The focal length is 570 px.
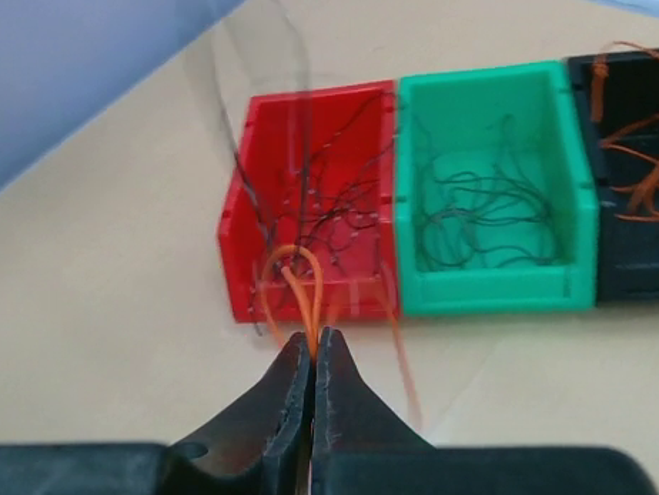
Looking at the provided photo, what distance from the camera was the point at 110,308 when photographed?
461 mm

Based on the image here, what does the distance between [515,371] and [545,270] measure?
6.8 cm

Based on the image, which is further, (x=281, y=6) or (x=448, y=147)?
(x=281, y=6)

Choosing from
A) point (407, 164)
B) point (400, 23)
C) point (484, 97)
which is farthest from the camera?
point (400, 23)

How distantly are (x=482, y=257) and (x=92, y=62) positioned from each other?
506 mm

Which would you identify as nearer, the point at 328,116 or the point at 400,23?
the point at 328,116

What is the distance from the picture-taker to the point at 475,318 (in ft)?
1.264

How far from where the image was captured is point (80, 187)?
56.3 cm

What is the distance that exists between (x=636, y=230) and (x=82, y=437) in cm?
41.9

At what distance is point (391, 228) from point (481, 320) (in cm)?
9.6

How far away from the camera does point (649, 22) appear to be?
20.73 inches

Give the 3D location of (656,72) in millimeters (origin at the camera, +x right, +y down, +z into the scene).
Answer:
(230, -123, 394)

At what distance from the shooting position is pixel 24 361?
447mm

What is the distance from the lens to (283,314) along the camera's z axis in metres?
0.398

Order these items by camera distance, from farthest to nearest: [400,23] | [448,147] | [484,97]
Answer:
[400,23], [448,147], [484,97]

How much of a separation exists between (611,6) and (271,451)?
0.632 m

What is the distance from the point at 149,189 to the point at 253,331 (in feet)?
0.668

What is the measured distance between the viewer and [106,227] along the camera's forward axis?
1.708 ft

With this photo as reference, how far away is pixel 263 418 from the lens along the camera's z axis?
86 mm

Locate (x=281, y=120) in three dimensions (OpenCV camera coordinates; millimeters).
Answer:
(-39, -103, 465)

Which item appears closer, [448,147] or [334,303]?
[334,303]

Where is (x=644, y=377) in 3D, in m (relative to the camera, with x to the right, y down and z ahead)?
(0.193, 0.080, 0.337)

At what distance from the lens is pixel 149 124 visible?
59.9 centimetres
